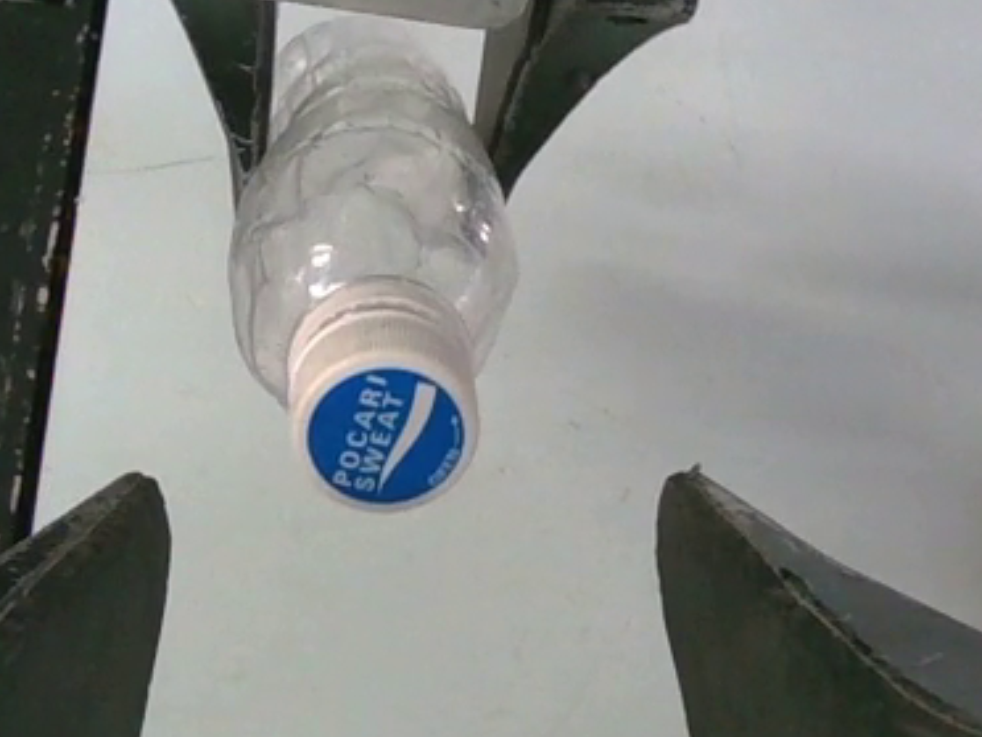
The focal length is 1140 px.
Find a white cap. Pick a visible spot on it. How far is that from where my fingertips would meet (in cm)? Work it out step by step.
Where the fingertips would meet: pixel (408, 495), depth ≈ 14.9 cm
White cap: pixel (384, 416), depth ≈ 17.5 cm
Forward = object depth - fingertip depth = 17.5 - 14.9 = 2.6 cm
Right of the fingertips ≈ -0.4 cm
Down from the fingertips ≈ -0.9 cm
Total distance = √(forward² + right² + down²) = √(2.6² + (-0.4)² + (-0.9)²) = 2.8 cm
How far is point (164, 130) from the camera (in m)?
0.485
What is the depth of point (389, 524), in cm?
46.1
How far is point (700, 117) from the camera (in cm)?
56.8
